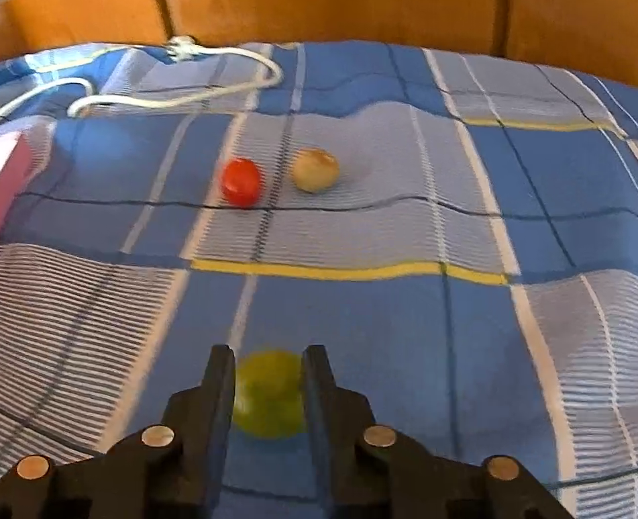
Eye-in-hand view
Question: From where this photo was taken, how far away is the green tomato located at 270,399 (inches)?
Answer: The green tomato located at 270,399 sits about 5.0 in away.

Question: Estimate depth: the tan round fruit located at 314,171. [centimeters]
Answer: About 23.0 cm from the camera.

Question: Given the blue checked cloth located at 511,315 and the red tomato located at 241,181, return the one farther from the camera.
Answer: The red tomato, it's more distant.

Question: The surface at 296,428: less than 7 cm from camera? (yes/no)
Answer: no

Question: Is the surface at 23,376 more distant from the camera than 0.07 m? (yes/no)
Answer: yes

